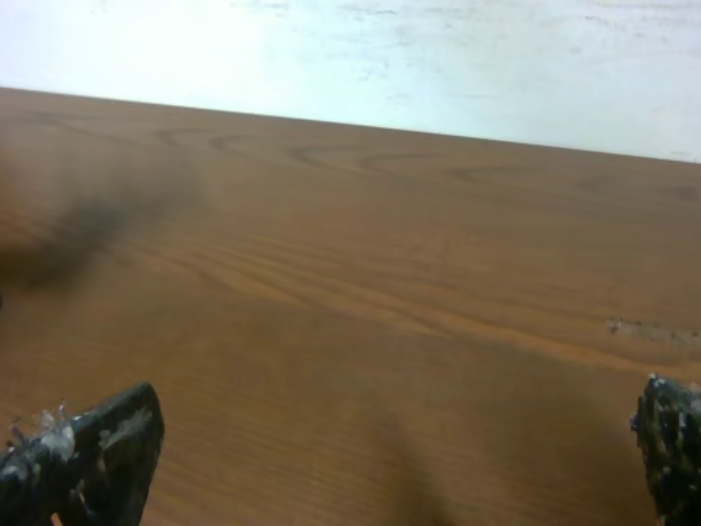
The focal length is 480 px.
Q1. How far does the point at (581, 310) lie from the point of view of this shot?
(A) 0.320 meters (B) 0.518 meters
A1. (A) 0.320 meters

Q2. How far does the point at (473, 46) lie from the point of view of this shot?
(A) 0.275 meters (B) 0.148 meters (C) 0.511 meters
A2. (C) 0.511 meters

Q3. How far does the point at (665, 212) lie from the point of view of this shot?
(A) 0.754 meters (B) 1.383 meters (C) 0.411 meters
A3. (C) 0.411 meters

